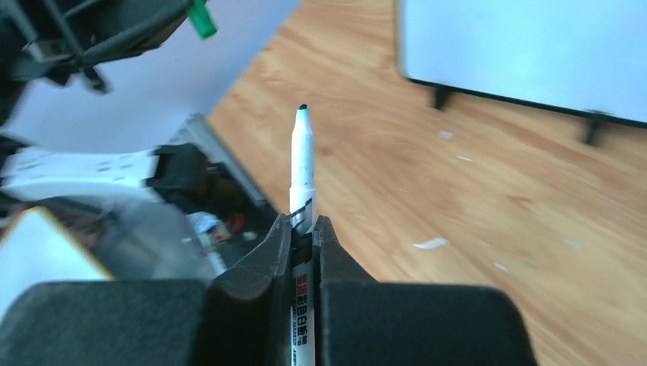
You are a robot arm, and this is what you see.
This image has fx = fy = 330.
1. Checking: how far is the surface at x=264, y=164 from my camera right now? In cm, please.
56.0 cm
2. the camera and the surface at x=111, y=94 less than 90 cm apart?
Yep
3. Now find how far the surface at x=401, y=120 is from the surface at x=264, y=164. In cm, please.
24.2 cm
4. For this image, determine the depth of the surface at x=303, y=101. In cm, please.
56.9 cm
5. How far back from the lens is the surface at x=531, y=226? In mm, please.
314 mm
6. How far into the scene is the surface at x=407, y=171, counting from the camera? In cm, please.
41.0 cm
